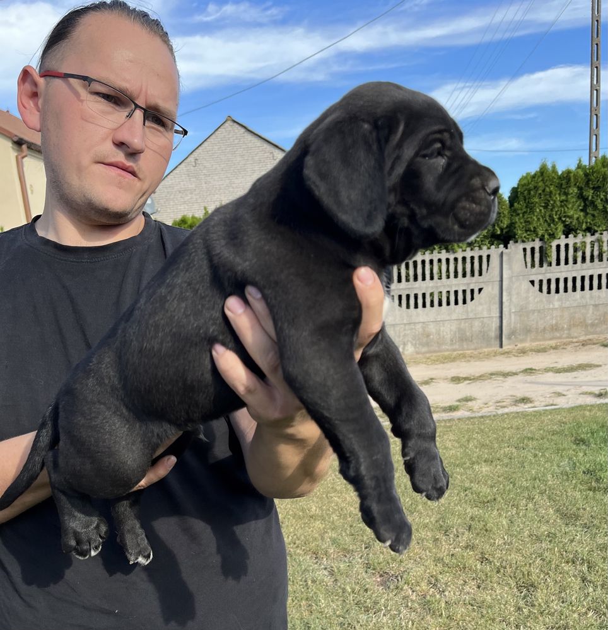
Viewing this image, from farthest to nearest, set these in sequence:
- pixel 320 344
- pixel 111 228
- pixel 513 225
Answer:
pixel 513 225, pixel 111 228, pixel 320 344

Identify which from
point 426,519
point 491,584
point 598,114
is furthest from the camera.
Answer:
point 598,114

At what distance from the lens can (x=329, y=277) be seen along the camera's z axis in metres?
2.17

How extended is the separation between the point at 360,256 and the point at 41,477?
1577 mm

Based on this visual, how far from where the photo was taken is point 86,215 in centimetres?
285

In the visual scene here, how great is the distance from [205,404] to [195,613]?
89 cm

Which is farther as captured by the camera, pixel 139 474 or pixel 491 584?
pixel 491 584

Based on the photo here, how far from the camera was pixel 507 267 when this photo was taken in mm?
15523

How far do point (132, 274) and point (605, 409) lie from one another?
8796 mm

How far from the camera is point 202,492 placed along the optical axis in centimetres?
263

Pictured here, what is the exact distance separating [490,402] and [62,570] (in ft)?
31.8

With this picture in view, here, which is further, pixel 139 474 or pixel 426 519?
pixel 426 519

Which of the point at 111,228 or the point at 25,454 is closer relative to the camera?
the point at 25,454

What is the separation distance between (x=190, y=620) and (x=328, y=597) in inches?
120

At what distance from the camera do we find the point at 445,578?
5.34 meters

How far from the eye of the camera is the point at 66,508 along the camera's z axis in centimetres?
248

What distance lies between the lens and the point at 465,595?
5078mm

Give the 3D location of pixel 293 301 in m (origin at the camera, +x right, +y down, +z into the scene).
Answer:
(-0.04, -0.05, 2.13)

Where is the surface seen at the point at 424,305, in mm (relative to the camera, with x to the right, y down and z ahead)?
(3165, -257, 16203)

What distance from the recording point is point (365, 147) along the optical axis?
86.2 inches

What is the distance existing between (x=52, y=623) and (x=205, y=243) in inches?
63.8

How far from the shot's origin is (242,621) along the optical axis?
8.48 feet

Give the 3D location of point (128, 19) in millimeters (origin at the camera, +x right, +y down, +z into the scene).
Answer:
(-823, -1384, 2881)
